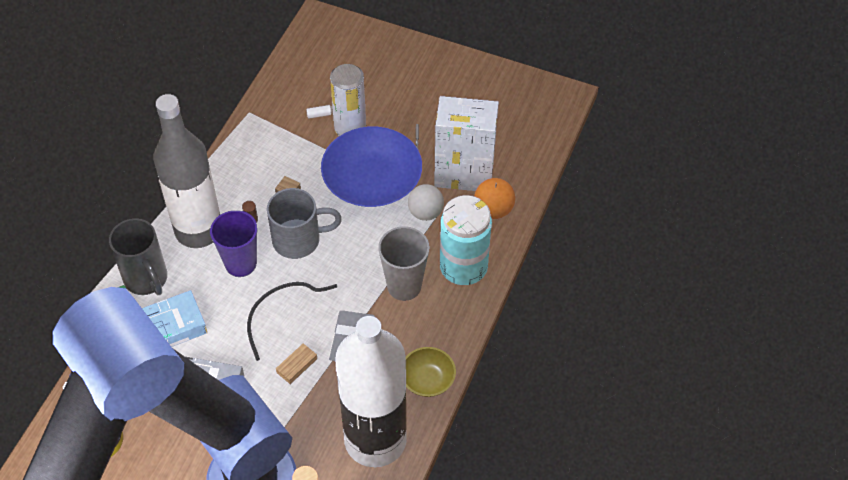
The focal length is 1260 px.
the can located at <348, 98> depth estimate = 1.98 m
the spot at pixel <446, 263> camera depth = 1.88 m
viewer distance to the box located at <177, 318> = 1.84 m
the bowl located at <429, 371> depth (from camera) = 1.83 m
